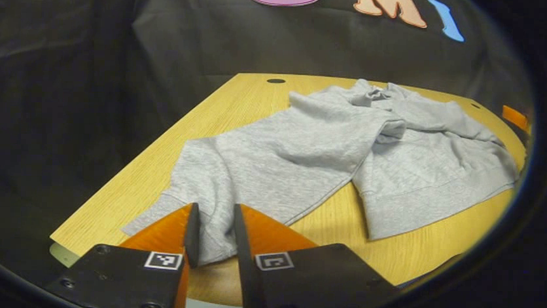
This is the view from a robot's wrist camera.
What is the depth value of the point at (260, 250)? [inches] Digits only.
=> 3.6
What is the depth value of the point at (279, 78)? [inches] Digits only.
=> 27.4
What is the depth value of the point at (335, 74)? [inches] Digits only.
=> 30.4
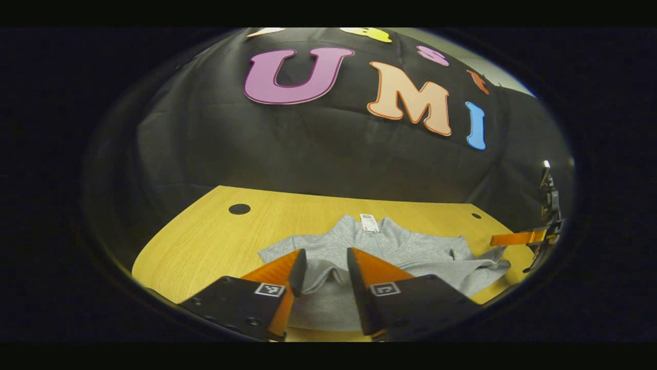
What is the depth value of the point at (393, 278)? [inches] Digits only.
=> 3.3
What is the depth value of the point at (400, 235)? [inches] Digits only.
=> 13.2
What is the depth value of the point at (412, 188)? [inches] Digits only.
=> 22.5
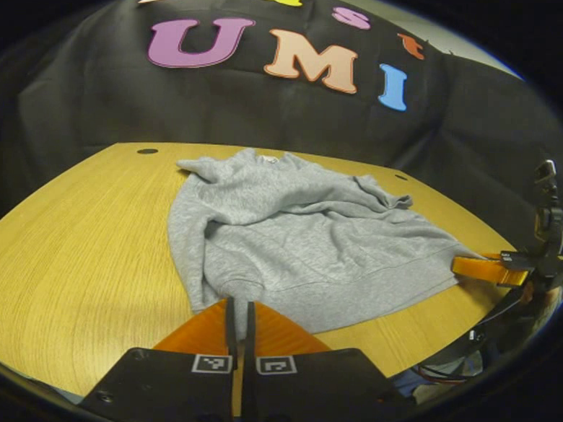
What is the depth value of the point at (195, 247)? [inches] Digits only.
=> 7.7
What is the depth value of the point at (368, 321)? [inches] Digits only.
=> 6.9
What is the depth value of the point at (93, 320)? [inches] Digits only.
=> 4.3
